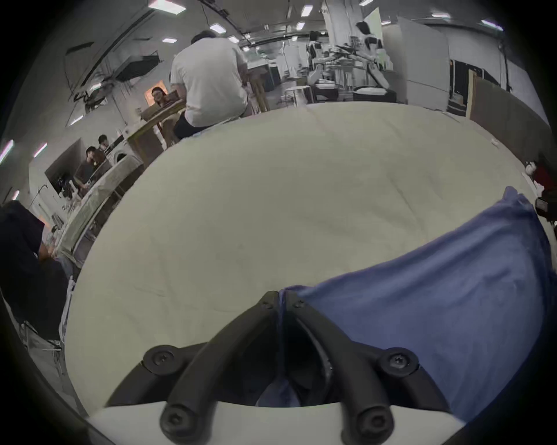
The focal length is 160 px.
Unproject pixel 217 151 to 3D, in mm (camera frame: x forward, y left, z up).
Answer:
(465, 192, 225)

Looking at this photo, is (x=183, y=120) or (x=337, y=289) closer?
(x=337, y=289)

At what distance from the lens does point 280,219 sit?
0.727 ft

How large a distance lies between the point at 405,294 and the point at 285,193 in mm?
207

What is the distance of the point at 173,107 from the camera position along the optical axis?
1108 mm

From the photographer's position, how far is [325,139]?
354 mm

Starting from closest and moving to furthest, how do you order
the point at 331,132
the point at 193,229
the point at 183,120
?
the point at 193,229 → the point at 331,132 → the point at 183,120

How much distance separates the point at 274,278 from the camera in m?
0.17

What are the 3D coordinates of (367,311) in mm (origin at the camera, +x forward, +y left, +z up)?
(119, -78, -78)

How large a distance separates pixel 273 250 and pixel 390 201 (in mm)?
174

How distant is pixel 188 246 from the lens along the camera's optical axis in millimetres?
229

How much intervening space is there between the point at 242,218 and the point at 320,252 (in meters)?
0.12

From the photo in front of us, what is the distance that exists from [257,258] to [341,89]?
152.15 inches

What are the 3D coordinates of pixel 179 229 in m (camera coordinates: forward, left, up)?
(0.261, 0.177, -0.011)

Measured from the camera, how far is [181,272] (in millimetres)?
201

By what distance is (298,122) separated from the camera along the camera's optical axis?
48.1 centimetres

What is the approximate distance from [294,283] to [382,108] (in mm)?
770

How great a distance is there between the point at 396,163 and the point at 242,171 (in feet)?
1.01

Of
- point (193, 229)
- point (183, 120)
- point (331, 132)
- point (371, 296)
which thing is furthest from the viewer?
point (183, 120)

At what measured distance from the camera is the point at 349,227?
0.19 meters

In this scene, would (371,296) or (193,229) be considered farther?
(193,229)

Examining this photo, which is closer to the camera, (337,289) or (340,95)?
(337,289)

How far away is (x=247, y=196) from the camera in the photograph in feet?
0.89
